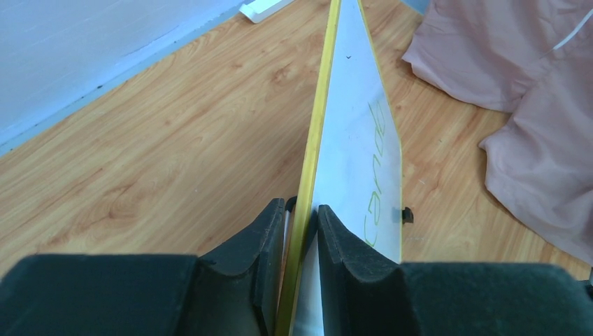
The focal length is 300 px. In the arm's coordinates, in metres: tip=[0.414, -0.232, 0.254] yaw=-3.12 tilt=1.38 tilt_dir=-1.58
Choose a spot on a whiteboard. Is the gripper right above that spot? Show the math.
Whiteboard: pixel (352, 183)
Going straight down, the gripper lands at: (300, 208)
Gap right in the picture ≈ 0.042 m
Gap up in the picture ≈ 0.038 m
Picture right, in the arm's axes = (cos(yaw), sin(yaw)) = (cos(-3.12), sin(-3.12)) = (-1.000, -0.022)
Picture up, in the arm's axes = (-sin(yaw), cos(yaw)) = (0.022, -1.000)
Move = gap right × picture right + gap up × picture up = 0.042 × (-1.000, -0.022) + 0.038 × (0.022, -1.000) = (-0.041, -0.039) m
Goal = tip + move = (0.414, -0.232) + (-0.041, -0.039) = (0.373, -0.271) m
Length of the move = √((-0.041)² + (-0.039)²) = 0.057 m
Lined up (within 0.02 m)? 0.057 ≥ 0.02, so no
